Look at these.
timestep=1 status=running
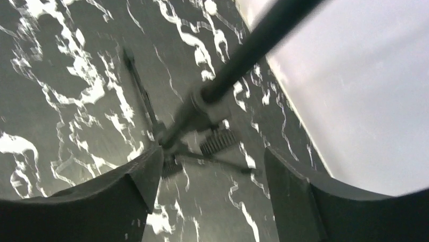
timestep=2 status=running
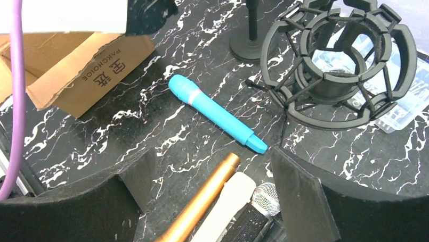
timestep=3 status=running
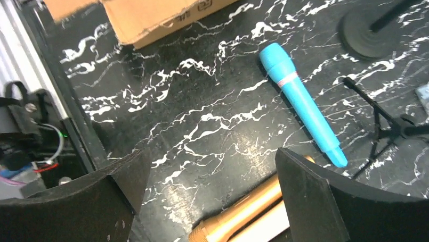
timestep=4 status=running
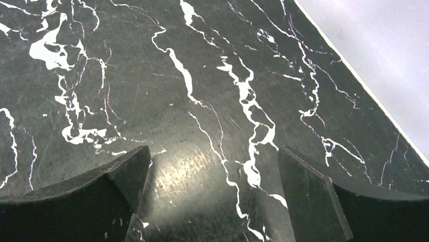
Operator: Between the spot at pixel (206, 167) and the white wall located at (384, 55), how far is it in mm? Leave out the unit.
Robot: 206
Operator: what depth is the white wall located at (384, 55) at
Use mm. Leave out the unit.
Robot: 224
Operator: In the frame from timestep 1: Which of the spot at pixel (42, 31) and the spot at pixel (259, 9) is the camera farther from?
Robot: spot at pixel (259, 9)
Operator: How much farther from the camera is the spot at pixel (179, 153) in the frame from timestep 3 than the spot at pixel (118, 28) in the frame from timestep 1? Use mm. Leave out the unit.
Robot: 127
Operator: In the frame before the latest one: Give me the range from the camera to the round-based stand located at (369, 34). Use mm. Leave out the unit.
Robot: 408
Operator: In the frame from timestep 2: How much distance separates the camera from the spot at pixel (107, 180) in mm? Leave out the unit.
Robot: 88
